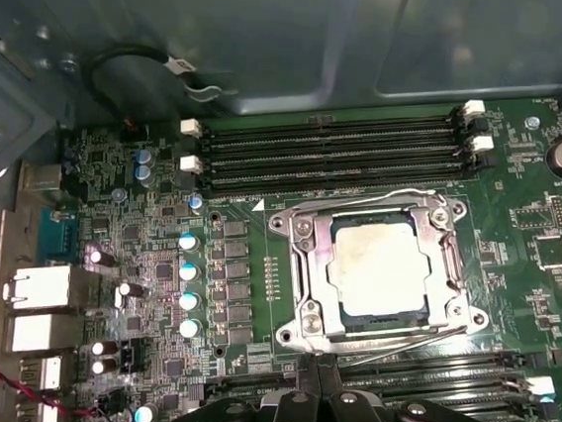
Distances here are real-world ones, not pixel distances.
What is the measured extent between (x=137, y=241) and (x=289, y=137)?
9.7 cm

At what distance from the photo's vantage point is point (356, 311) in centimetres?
18.4

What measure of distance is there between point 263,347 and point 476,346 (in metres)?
0.103

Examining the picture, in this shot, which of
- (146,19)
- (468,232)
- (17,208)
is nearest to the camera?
(146,19)

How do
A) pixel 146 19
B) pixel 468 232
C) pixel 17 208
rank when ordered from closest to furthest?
pixel 146 19, pixel 17 208, pixel 468 232

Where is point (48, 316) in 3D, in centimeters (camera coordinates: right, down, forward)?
(-9.8, 4.4, 16.6)

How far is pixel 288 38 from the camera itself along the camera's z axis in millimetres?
171

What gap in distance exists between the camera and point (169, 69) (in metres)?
0.183

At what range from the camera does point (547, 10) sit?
0.526 feet

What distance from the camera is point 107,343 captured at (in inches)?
7.15

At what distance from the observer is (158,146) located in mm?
218

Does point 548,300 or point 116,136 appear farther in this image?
point 116,136

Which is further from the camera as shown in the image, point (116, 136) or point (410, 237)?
point (116, 136)

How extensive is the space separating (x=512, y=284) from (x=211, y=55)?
7.25 inches

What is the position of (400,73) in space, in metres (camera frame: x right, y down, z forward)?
(0.061, -0.069, 0.198)

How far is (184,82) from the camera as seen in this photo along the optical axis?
0.193 metres

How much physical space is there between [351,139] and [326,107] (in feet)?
0.083

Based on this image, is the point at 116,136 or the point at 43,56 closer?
the point at 43,56

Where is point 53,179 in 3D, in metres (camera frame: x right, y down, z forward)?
(-0.106, -0.015, 0.186)

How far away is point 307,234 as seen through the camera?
0.648 feet

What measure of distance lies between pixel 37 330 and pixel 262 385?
100 millimetres

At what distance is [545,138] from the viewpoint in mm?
215

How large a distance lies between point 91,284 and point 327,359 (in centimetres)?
12.1
